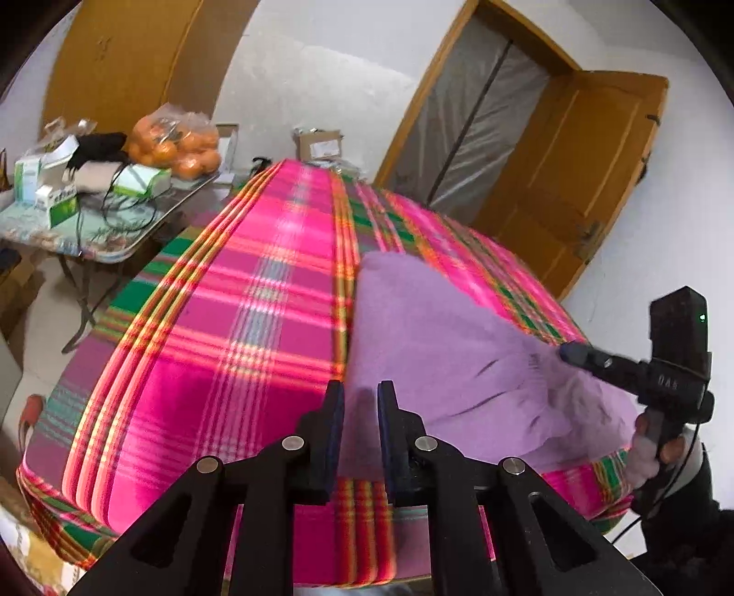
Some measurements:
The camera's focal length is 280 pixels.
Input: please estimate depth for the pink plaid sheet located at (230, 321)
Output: roughly 178 mm
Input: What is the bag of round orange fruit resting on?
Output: The small side table
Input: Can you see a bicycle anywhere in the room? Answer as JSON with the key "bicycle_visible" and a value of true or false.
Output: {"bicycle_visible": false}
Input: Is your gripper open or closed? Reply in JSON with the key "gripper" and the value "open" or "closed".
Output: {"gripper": "open"}
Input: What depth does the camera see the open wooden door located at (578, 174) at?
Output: roughly 953 mm
